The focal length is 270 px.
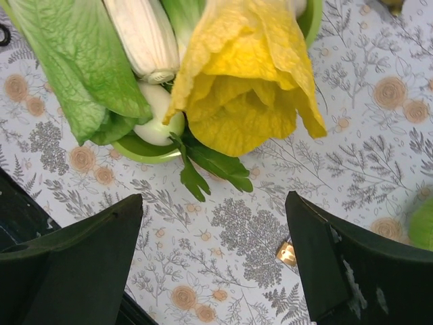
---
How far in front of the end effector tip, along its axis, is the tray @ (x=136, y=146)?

5.3 in

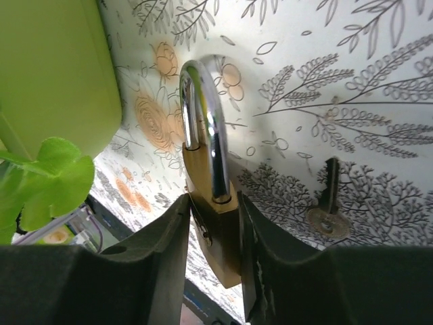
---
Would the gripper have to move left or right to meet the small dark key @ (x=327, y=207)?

right

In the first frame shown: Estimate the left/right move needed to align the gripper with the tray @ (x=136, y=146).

3.7 in left

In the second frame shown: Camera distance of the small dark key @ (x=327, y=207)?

4.5 in

